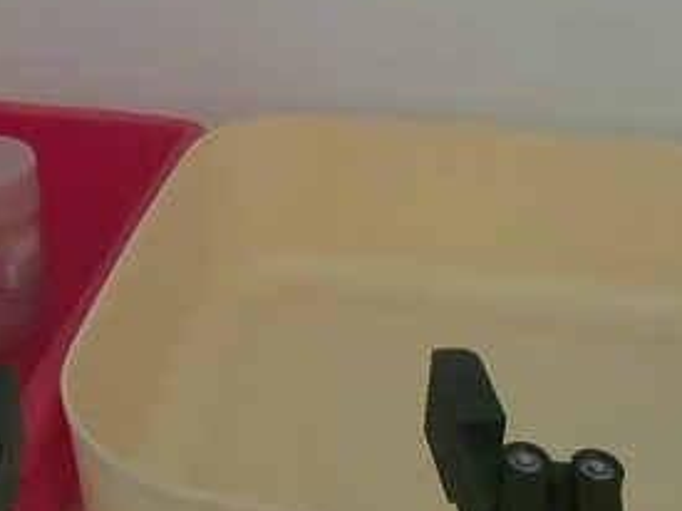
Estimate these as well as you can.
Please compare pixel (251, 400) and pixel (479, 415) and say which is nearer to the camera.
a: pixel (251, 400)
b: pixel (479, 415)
b: pixel (479, 415)
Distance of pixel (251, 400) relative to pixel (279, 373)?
2.0 cm
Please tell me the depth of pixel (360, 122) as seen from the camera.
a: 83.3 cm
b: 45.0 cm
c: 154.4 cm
b: 45.0 cm
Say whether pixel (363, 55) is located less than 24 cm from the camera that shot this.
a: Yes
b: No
b: No
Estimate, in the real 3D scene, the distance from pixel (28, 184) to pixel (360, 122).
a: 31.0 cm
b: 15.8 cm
b: 15.8 cm
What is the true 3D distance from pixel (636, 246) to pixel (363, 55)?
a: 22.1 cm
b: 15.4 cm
b: 15.4 cm
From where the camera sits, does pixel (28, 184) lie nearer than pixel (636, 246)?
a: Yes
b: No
a: Yes
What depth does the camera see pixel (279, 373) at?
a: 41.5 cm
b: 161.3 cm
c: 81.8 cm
a: 41.5 cm
